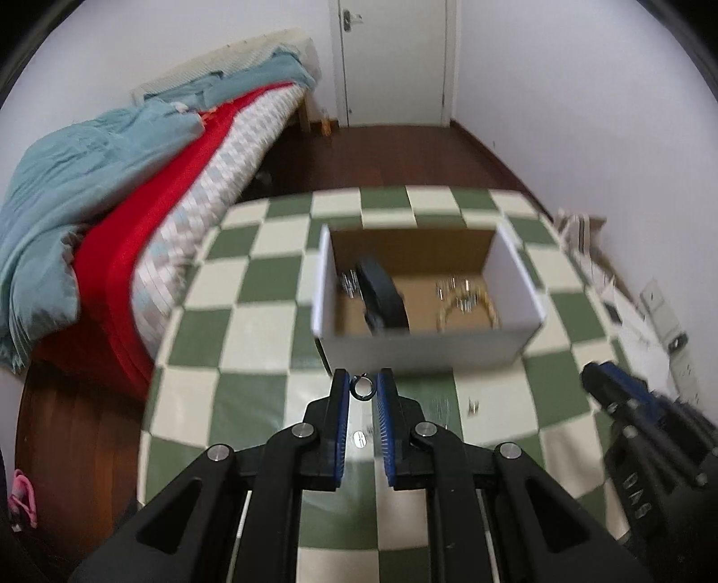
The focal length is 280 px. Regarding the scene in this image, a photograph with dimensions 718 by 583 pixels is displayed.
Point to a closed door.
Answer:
(395, 63)

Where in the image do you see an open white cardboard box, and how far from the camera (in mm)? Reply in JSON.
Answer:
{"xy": [422, 348], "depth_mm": 192}

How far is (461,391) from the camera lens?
0.709 feet

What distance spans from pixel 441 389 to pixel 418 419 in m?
0.15

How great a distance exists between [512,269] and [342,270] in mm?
169

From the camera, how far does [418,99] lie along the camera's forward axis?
5.445 ft

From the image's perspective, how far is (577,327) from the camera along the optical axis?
0.24m

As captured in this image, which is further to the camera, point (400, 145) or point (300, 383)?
point (400, 145)

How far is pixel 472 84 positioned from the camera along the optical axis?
50.77 inches

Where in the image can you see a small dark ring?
(362, 388)

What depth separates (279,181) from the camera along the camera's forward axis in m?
1.30

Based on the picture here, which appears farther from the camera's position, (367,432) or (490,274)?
(490,274)

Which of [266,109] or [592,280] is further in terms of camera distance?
[266,109]

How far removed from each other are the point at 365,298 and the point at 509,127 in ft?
4.88

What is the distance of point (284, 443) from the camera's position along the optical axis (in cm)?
6.3

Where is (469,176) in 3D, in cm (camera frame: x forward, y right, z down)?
(129.1, 58.2, -69.0)

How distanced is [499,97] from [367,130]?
1.02m

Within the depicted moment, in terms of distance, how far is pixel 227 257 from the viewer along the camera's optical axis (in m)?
0.33

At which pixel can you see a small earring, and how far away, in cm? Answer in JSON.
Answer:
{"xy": [472, 406], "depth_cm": 20.7}

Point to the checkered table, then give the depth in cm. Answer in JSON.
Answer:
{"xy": [251, 395], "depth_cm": 22.0}

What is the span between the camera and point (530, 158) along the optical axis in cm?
99.9

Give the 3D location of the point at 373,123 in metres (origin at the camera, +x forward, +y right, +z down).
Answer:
(1.845, 0.094, -1.435)
